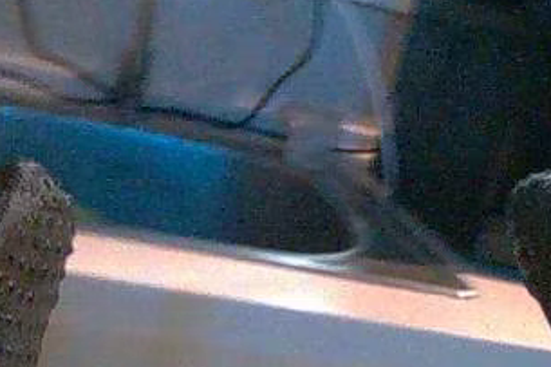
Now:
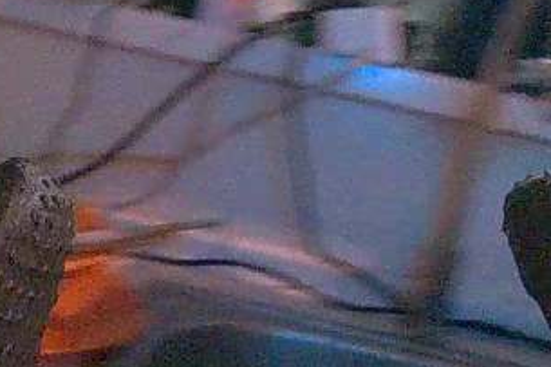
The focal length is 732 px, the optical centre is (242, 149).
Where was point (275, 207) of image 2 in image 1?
[9, 22]
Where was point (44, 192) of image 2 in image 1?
on the gripper
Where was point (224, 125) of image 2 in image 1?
out of view
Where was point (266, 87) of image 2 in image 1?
out of view
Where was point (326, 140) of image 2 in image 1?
out of view
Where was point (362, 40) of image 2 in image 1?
out of view
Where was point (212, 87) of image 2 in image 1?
out of view
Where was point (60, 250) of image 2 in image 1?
on the gripper
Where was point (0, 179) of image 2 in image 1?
on the gripper
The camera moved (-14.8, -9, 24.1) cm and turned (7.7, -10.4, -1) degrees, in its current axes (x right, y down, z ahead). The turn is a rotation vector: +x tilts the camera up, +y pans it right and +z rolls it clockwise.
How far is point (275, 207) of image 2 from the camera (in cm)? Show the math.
Same point in image 1: (9, 22)
Lens distortion: small
Corrected for the turn = (9, 22) rotated by (-7.7, 10.4, 1) degrees = (152, 122)
Disparity in x = 152 − 275 = -123 px
Pixels from centre = 152 − 242 = -90 px
Depth = (focal length × move right − pixels from centre × move ahead) / disparity = (732 × (-14.8) − (-90) × 24.1) / (-123) = (-10833.6 − (-2169)) / (-123) = -8664.6 / (-123) = 70.4 cm
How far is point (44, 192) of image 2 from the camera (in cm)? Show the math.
Same point in image 1: it moves with the camera, so can't triangulate
Depth ≈ 9.5 cm
